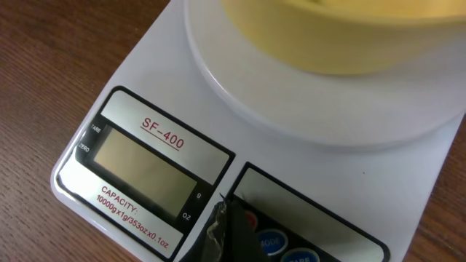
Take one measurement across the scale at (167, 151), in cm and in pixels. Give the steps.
Actual size ≈ 15.8 cm
Opposite edges: (91, 107), (428, 197)
Apparent size = √((428 - 91)² + (197 - 107)²) = 349 px
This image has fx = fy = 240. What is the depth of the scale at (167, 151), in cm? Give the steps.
Distance from the camera = focal length · actual size / apparent size = 240 · 15.8 / 349 = 10.9 cm
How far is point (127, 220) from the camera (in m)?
0.11
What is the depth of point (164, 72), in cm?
11.5
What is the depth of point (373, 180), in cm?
10.0
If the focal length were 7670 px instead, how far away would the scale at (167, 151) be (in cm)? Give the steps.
Distance from the camera = focal length · actual size / apparent size = 7670 · 15.8 / 349 = 347.2 cm
